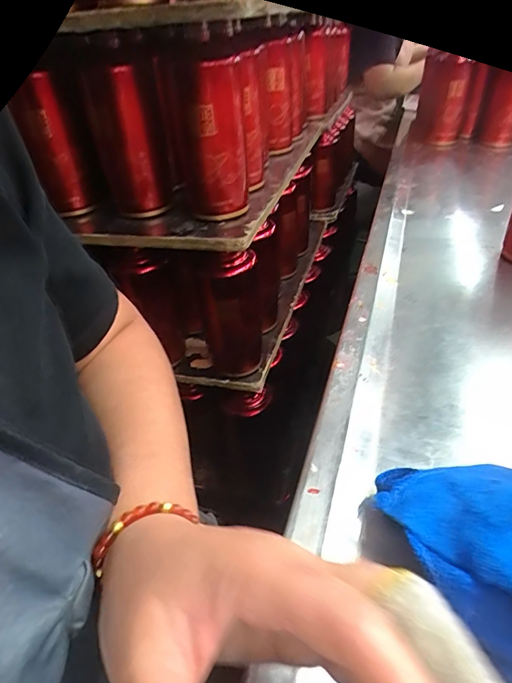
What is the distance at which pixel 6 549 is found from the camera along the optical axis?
6.11 inches

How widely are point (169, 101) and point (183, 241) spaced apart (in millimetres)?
141

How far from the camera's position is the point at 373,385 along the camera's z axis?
0.364 meters

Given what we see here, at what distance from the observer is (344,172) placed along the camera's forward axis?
1.195 metres

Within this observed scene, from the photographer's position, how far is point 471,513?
226 millimetres

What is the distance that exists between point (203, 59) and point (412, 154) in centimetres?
55.2

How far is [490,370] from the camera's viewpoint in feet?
1.200

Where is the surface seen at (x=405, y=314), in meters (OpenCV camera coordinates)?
(0.150, -0.028, 0.448)

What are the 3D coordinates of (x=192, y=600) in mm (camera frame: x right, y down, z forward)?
(-22, 88, 152)

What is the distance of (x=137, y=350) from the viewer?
13.37 inches

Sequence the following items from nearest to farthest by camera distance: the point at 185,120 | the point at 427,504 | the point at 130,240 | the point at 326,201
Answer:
the point at 427,504 < the point at 185,120 < the point at 130,240 < the point at 326,201

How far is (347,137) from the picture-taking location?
1.210m

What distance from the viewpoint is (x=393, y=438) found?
0.321 m

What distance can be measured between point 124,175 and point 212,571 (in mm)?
462

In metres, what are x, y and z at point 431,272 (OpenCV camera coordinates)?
(0.483, -0.191, 1.225)

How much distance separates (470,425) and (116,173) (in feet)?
1.467

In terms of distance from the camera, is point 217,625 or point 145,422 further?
point 145,422

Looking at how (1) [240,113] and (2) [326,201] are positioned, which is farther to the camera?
(2) [326,201]

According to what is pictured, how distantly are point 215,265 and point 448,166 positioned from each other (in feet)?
1.499

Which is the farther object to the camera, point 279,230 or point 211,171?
point 279,230

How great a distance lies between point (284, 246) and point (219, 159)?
0.891ft

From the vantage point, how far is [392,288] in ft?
1.614

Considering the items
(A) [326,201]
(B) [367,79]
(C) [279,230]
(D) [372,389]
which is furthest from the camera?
(B) [367,79]
